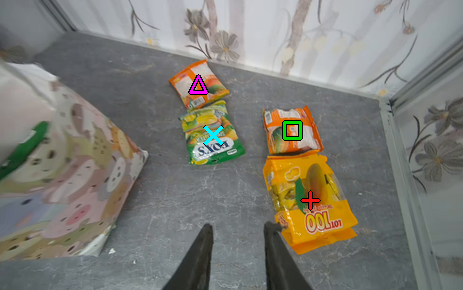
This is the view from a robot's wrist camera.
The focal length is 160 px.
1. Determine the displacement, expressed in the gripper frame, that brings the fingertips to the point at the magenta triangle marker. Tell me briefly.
You'd move 107 mm left, 8 mm up and 424 mm forward.
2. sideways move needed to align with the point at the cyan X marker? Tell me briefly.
55 mm left, more or less.
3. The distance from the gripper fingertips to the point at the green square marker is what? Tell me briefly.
Close to 347 mm.
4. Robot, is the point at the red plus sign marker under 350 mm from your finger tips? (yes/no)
yes
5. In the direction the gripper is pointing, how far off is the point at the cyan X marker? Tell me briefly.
About 298 mm.
